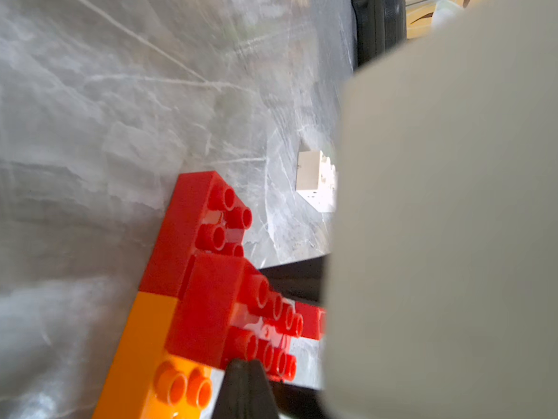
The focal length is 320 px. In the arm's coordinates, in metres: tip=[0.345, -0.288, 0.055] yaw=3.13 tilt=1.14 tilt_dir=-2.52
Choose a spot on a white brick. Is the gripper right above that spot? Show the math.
White brick: pixel (312, 180)
Where the gripper would land: (185, 365)
Gap right in the picture: about 0.159 m
Gap up in the picture: about 0.079 m
Picture right, in the arm's axes = (cos(yaw), sin(yaw)) = (cos(3.13), sin(3.13)) = (-1.000, 0.012)
Picture up, in the arm's axes = (-sin(yaw), cos(yaw)) = (-0.012, -1.000)
Move = gap right * picture right + gap up * picture up = 0.159 * (-1.000, 0.012) + 0.079 * (-0.012, -1.000) = (-0.160, -0.077) m
Goal = tip + move = (0.345, -0.288) + (-0.160, -0.077) = (0.185, -0.365) m
Distance to move = sqrt((-0.160)^2 + (-0.077)^2) = 0.178 m
Lined up (within 0.02 m)? 0.178 >= 0.02, so no
